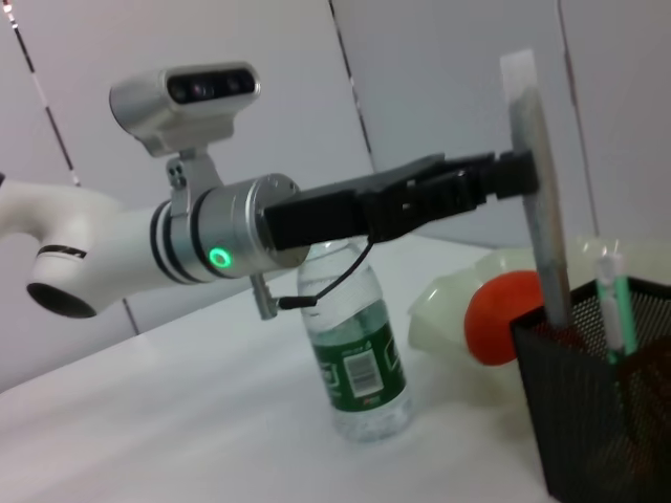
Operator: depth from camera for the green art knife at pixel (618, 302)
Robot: 0.326 metres
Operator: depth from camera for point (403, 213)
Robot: 0.320 metres
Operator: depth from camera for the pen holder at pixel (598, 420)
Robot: 0.291 metres
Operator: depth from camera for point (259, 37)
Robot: 0.876 metres
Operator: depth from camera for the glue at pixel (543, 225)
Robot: 0.308 metres
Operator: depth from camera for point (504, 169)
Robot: 0.304 metres
